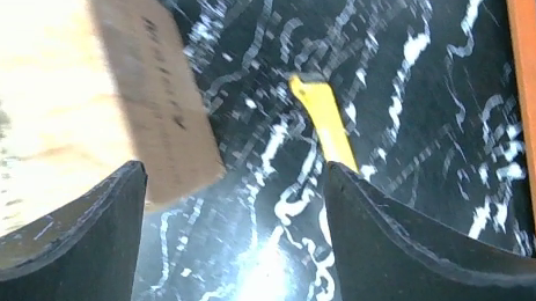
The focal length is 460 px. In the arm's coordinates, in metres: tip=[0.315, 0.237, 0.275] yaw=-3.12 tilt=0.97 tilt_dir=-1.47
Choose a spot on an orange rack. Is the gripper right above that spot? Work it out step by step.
Orange rack: at (522, 41)
Going straight down, the gripper lands at: (277, 164)
Offset right in the image ~ 0.207 m
Offset up in the image ~ 0.101 m
Image right, in the arm's axes = (cos(yaw), sin(yaw)) = (cos(-3.12), sin(-3.12)) = (-1.000, -0.022)
Image up, in the arm's axes = (-sin(yaw), cos(yaw)) = (0.022, -1.000)
Move = offset right * image right + offset up * image up = 0.207 * (-1.000, -0.022) + 0.101 * (0.022, -1.000) = (-0.205, -0.106) m
Goal = tip + move = (0.315, 0.237) + (-0.205, -0.106) = (0.110, 0.131) m
Length of the move = sqrt((-0.205)**2 + (-0.106)**2) = 0.231 m
Lined up (within 0.02 m)? 0.231 >= 0.02, so no
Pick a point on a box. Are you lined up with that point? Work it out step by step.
Box: at (31, 53)
Going straight down, the gripper lands at: (277, 164)
Offset right in the image ~ -0.100 m
Offset up in the image ~ 0.053 m
Image right, in the arm's axes = (cos(yaw), sin(yaw)) = (cos(-3.12), sin(-3.12)) = (-1.000, -0.022)
Image up, in the arm's axes = (-sin(yaw), cos(yaw)) = (0.022, -1.000)
Move = offset right * image right + offset up * image up = -0.100 * (-1.000, -0.022) + 0.053 * (0.022, -1.000) = (0.101, -0.051) m
Goal = tip + move = (0.315, 0.237) + (0.101, -0.051) = (0.416, 0.186) m
Length of the move = sqrt(0.101**2 + (-0.051)**2) = 0.113 m
Lined up (within 0.02 m)? 0.113 >= 0.02, so no
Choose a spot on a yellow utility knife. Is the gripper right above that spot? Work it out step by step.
Yellow utility knife: at (322, 116)
Going straight down, the gripper lands at: (277, 164)
Offset right in the image ~ 0.041 m
Offset up in the image ~ 0.042 m
Image right, in the arm's axes = (cos(yaw), sin(yaw)) = (cos(-3.12), sin(-3.12)) = (-1.000, -0.022)
Image up, in the arm's axes = (-sin(yaw), cos(yaw)) = (0.022, -1.000)
Move = offset right * image right + offset up * image up = 0.041 * (-1.000, -0.022) + 0.042 * (0.022, -1.000) = (-0.040, -0.043) m
Goal = tip + move = (0.315, 0.237) + (-0.040, -0.043) = (0.275, 0.194) m
Length of the move = sqrt((-0.040)**2 + (-0.043)**2) = 0.059 m
Lined up (within 0.02 m)? 0.059 >= 0.02, so no
